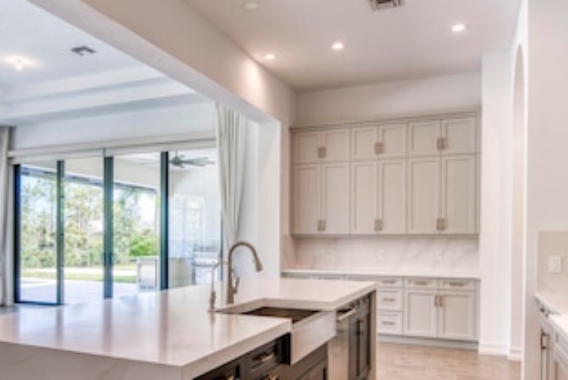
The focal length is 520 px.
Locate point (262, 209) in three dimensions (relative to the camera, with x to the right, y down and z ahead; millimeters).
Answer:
(-315, 264, 6724)

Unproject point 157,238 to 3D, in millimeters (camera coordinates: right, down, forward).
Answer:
(-1922, 740, 7656)

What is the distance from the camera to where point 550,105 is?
4.19m

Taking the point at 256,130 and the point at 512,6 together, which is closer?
the point at 512,6

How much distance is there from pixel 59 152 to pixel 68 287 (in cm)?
229

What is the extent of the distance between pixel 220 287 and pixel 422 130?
391 centimetres

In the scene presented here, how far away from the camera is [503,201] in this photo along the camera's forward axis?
242 inches

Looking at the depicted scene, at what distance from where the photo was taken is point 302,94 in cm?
750

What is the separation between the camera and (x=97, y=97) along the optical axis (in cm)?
746

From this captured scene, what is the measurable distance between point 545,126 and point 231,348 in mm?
3276

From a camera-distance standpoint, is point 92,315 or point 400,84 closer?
point 92,315

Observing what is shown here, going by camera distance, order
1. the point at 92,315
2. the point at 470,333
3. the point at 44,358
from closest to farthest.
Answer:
the point at 44,358 → the point at 92,315 → the point at 470,333

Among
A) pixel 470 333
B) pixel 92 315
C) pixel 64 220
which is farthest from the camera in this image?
pixel 64 220

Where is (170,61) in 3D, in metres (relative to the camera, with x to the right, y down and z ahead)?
(-0.97, -1.07, 4.40)

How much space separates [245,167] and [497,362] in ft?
12.3

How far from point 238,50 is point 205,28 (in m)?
0.76

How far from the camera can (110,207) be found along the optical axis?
26.3ft

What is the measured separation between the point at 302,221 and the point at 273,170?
0.86m

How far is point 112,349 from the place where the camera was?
1.74 metres

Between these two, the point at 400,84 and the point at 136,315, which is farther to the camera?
the point at 400,84

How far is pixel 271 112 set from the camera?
6.50 meters

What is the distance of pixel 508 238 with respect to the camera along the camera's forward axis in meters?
5.47

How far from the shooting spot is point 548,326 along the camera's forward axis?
11.1ft
